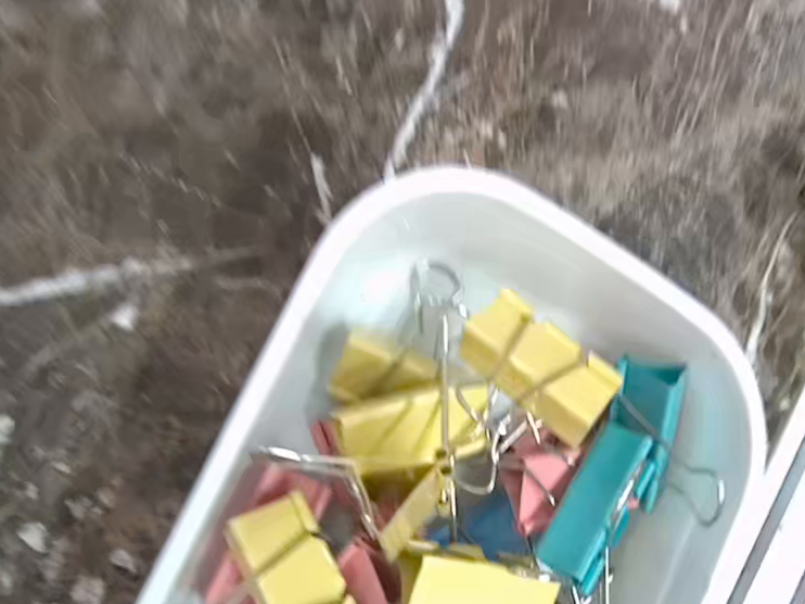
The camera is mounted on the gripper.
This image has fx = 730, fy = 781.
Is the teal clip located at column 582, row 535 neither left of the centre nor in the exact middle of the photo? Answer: Yes
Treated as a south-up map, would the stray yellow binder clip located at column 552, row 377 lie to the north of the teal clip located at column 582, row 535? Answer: No
